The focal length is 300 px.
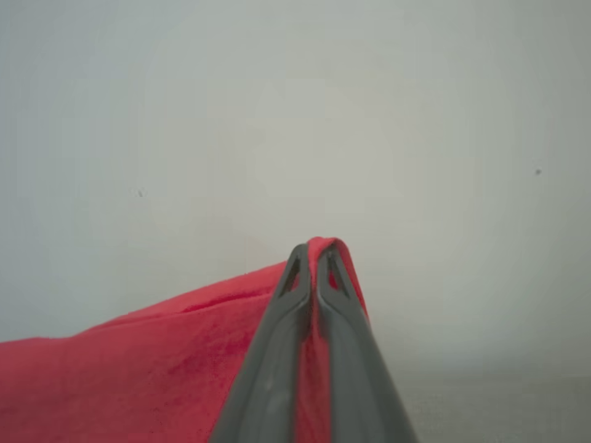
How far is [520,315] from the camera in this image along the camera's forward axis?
0.41 m

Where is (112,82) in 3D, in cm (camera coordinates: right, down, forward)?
(-26.8, -20.5, 48.3)

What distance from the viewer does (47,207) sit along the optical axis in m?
0.57

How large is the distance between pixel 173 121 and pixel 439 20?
0.38 metres

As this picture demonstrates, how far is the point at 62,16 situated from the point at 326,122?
0.42 meters

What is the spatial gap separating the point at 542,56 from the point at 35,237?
2.784 ft

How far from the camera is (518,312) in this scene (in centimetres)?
40.9

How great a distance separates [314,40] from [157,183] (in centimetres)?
31.4

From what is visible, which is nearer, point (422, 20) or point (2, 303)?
point (422, 20)

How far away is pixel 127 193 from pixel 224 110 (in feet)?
0.72

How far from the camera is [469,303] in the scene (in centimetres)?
42.5

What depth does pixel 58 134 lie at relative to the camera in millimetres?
530

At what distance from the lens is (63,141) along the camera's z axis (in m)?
0.53

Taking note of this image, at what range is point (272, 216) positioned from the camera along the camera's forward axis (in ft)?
1.54

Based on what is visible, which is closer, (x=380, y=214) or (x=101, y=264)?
(x=380, y=214)

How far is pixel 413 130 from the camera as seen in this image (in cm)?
39.1

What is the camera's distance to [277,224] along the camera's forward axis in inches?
18.56

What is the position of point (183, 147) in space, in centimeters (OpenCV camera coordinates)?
(-16.5, -10.9, 47.9)

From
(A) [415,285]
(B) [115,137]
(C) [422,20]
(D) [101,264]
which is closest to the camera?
(C) [422,20]

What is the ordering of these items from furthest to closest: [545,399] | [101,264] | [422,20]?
[101,264] → [422,20] → [545,399]

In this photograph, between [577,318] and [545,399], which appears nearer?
[545,399]

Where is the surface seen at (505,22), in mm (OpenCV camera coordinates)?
(242, -232, 338)

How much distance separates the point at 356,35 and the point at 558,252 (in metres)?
0.39
